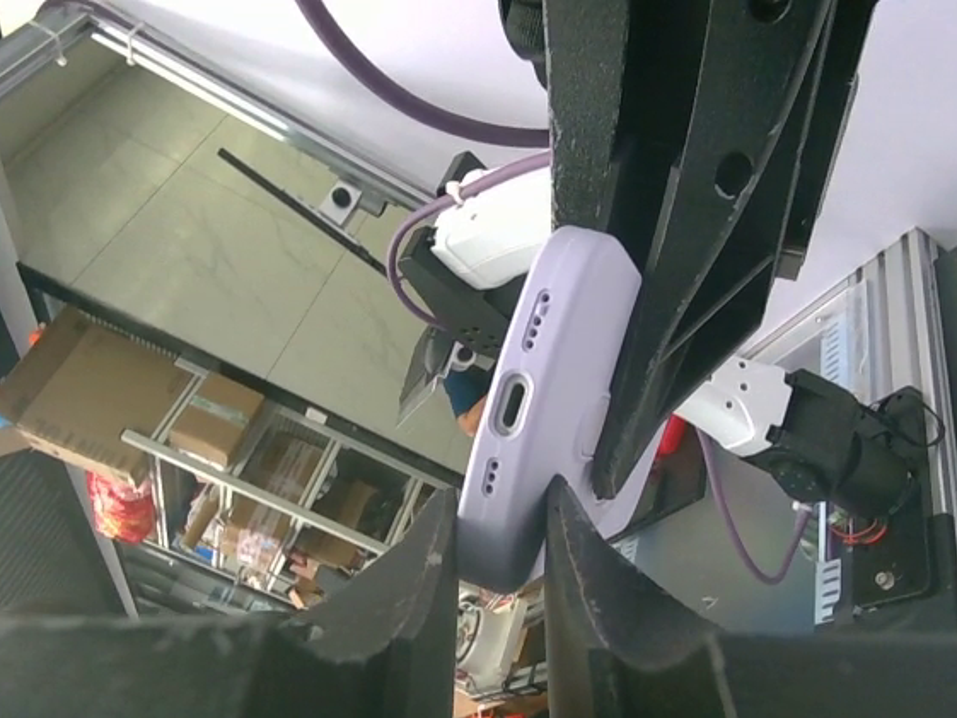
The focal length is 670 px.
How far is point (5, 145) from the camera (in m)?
2.630
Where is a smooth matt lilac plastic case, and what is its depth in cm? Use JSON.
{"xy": [543, 422], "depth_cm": 13.2}
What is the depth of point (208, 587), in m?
3.614
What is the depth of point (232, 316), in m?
2.848
